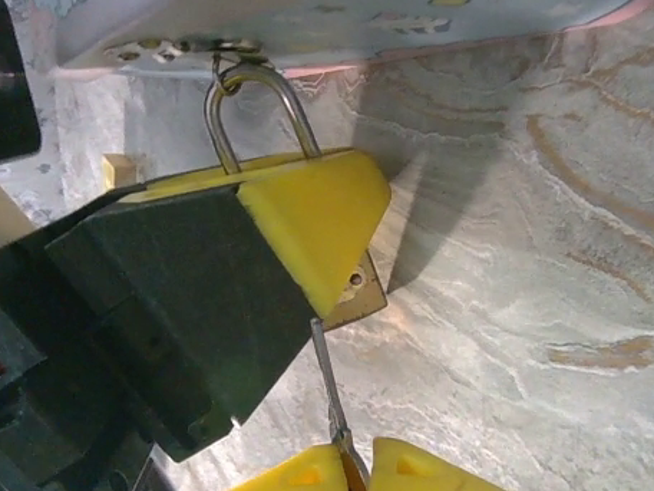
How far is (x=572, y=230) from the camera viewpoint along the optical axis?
110mm

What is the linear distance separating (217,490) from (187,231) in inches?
9.25

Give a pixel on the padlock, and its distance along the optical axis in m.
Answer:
[369,293], 0.157 m

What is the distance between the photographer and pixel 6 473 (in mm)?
114

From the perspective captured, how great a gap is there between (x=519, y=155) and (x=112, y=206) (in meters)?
0.09

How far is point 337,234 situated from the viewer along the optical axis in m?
0.13

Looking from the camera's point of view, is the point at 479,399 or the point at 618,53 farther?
the point at 479,399

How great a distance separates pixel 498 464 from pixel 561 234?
0.06 metres

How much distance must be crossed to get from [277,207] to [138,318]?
43 mm

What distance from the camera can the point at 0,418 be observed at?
0.11 meters

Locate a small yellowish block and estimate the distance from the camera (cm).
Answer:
(112, 174), 37.3 cm

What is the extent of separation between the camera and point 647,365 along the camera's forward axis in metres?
0.10

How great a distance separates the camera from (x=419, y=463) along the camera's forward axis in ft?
0.27

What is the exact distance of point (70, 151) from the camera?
0.58 metres

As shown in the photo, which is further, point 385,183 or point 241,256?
point 385,183

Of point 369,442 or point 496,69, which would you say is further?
point 369,442

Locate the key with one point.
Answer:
(330, 382)

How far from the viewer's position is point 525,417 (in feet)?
0.41

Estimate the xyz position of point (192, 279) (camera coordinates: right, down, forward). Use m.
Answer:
(-0.029, 0.007, 0.124)

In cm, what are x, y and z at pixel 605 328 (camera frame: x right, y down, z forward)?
(5.4, 1.6, 10.5)
